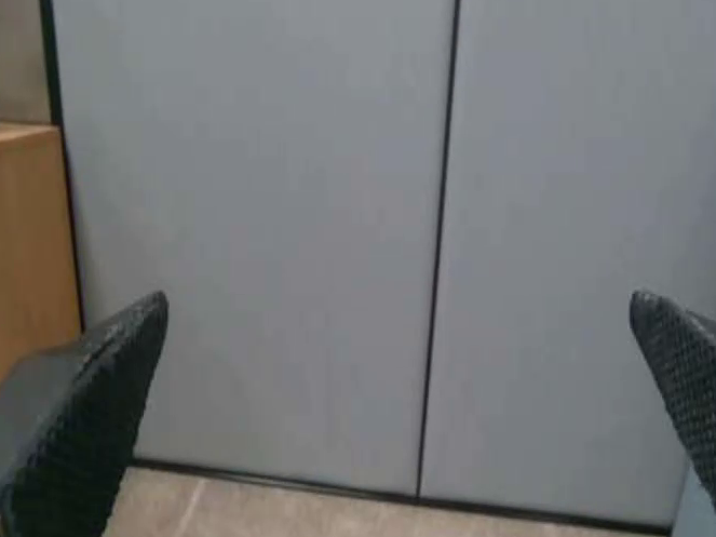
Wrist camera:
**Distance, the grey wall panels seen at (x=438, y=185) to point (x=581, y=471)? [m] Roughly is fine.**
Around 0.39 m.

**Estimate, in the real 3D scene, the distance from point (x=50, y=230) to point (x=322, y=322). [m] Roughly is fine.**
Around 0.40 m.

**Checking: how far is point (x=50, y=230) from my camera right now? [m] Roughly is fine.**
Around 0.75 m.

